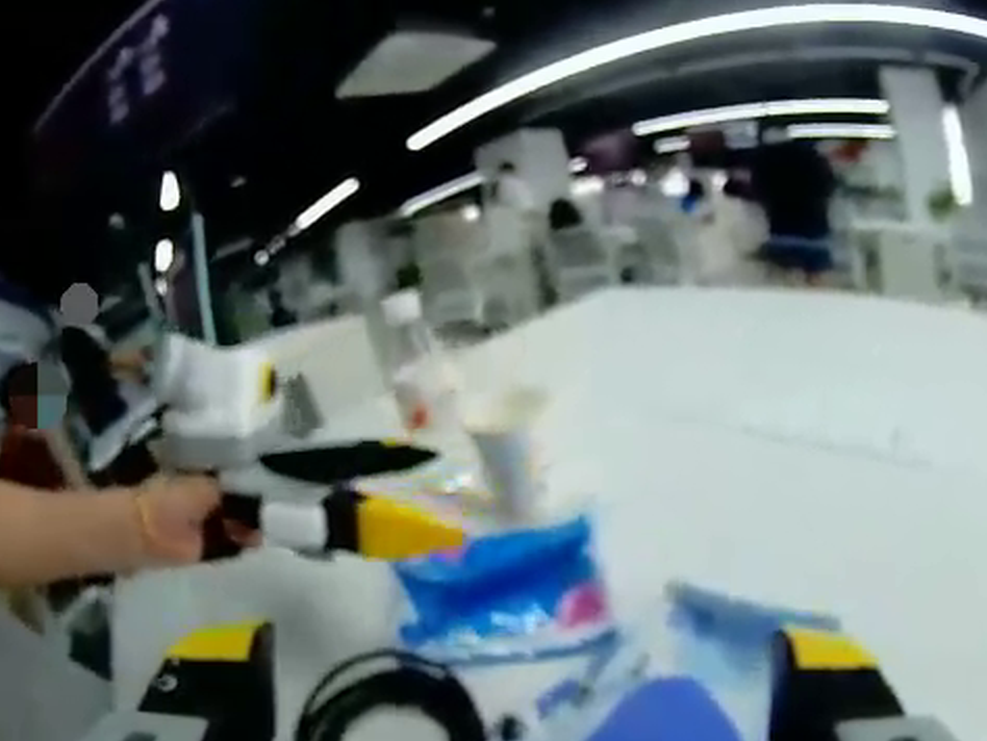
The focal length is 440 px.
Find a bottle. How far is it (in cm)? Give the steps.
Location: (423, 377)
Edge pixels: (394, 293), (440, 430)
Size in pixels = sqrt((440 - 394)^2 + (430 - 293)^2) = 145 px
True size: about 12.0 cm
Depth = focal length * true size / size in pixels = 440 * 12.0 / 145 = 36.4 cm
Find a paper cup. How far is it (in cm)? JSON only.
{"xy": [507, 448], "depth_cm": 30.7}
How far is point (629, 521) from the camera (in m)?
0.303
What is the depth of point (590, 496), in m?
0.343
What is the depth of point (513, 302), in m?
3.164
